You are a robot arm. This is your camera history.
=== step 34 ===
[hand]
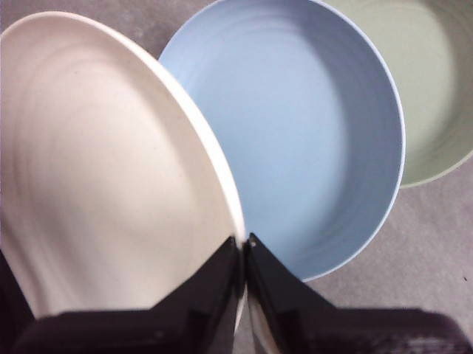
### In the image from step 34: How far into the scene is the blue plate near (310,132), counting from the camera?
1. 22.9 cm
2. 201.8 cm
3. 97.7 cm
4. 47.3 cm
1

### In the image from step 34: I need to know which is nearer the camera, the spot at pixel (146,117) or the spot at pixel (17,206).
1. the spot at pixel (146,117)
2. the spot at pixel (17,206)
1

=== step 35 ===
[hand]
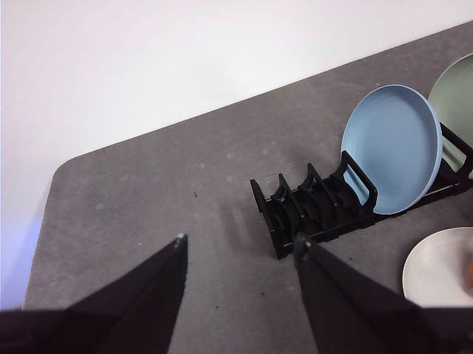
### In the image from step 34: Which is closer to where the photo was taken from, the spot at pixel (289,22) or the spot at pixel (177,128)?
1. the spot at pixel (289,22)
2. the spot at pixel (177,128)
2

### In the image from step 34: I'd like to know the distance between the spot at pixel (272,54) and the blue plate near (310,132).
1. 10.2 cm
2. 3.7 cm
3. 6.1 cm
3

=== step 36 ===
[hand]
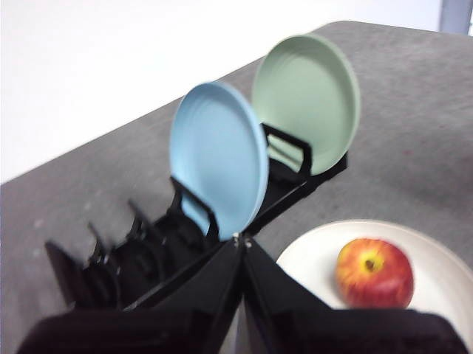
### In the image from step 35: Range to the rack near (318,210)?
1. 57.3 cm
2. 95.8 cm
1

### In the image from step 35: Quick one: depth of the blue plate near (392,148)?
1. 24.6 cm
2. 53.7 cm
2

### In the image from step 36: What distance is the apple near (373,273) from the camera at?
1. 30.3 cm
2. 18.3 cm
1

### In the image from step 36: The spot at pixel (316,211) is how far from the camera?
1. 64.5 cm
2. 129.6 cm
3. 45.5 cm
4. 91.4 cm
3

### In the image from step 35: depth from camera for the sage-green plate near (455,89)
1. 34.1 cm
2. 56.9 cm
2

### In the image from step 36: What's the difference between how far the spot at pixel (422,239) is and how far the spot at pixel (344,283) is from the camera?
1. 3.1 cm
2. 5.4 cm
2

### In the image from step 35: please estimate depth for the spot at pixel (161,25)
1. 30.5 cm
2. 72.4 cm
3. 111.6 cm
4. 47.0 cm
2

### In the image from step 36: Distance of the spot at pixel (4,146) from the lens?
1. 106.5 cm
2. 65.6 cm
2

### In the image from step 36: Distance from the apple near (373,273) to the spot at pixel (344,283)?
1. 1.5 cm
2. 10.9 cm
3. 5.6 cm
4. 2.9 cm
4

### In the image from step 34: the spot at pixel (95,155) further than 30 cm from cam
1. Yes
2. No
2

